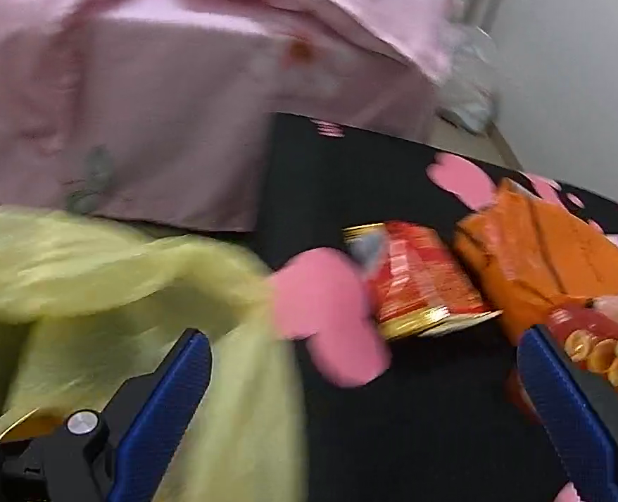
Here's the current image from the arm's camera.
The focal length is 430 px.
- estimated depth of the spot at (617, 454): 57 mm
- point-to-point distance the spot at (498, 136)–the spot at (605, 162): 703 mm
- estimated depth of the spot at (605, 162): 1023 mm
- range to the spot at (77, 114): 420 mm
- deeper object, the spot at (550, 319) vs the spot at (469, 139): The spot at (469, 139)
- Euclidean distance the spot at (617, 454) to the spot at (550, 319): 161 mm
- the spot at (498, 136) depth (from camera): 1682 mm
